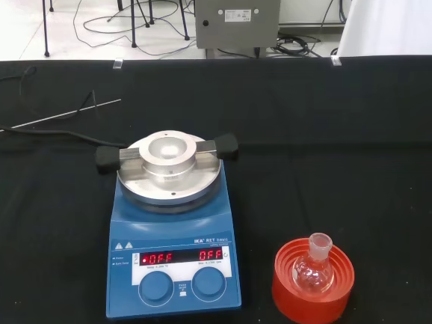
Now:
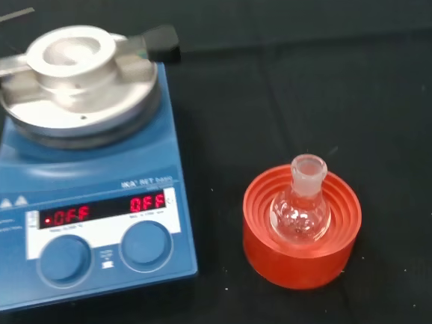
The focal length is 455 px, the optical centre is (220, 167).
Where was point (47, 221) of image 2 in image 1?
[144, 260]
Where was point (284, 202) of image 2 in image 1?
[302, 263]
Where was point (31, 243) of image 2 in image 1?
[134, 274]
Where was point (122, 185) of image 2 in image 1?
[195, 241]
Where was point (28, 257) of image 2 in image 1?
[132, 283]
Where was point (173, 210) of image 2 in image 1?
[227, 261]
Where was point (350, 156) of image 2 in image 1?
[352, 235]
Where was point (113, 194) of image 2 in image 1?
[188, 247]
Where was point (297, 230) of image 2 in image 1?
[310, 284]
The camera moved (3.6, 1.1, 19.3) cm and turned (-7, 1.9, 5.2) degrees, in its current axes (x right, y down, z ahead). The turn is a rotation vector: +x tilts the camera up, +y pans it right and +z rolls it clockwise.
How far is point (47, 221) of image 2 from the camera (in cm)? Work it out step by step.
Same point in image 1: (144, 260)
Lens distortion: small
With the camera's turn undone = (144, 260) rotated by (7, -1.9, -5.2) degrees = (136, 211)
Shift in x = 136 - 47 = 89 px
Pixels from centre = 136 - 220 = -84 px
Depth = (focal length * move right - pixels from centre * move ahead) / shift = (455 * 3.6 - (-84) * 19.3) / 89 = (1638 - (-1621.2)) / 89 = 3259.2 / 89 = 36.6 cm
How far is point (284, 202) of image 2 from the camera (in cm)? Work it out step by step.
Same point in image 1: (302, 263)
Lens distortion: small
With the camera's turn undone = (302, 263) rotated by (7, -1.9, -5.2) degrees = (291, 199)
Shift in x = 291 - 284 = 7 px, too small to triangulate
Estimated depth: about 36.0 cm
